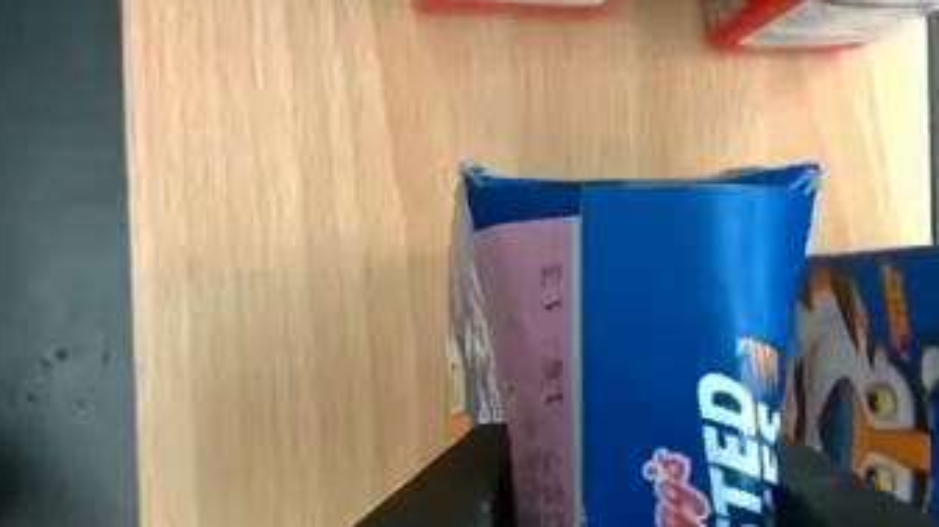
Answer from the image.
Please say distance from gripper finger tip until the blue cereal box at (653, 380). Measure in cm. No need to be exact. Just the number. 3
